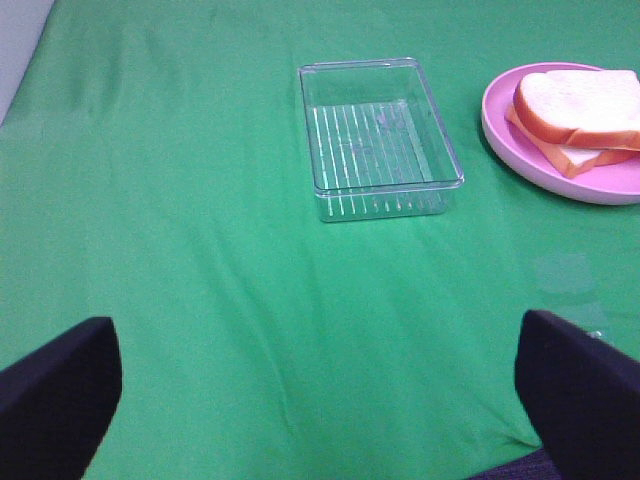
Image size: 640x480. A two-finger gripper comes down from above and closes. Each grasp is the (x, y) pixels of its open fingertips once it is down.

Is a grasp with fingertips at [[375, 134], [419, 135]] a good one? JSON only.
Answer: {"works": false, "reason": "misses"}

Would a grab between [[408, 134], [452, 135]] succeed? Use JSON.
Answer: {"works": true}

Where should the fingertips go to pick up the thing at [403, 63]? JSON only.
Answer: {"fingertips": [[405, 130], [451, 129]]}

